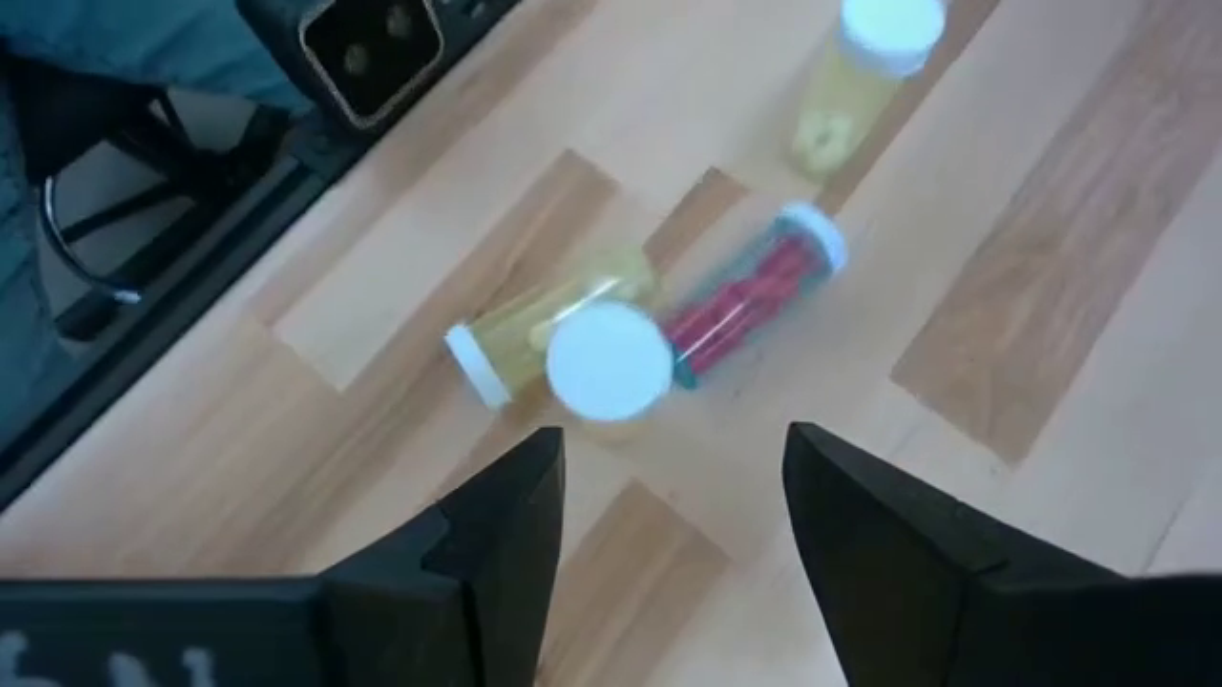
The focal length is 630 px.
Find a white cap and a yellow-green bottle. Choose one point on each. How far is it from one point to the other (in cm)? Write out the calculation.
White cap: pixel (608, 350), depth ≈ 13.3 cm
Yellow-green bottle: pixel (888, 31), depth ≈ 15.4 cm
Difference in the image plane ≈ 10.6 cm
Depth difference = 15.4 - 13.3 = 2.1 cm
Distance = √(difference in the image plane² + depth difference²) = √(10.6² + 2.1²) = 10.8 cm
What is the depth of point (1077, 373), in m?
0.19
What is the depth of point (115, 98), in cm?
53.6
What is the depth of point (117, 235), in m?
0.94
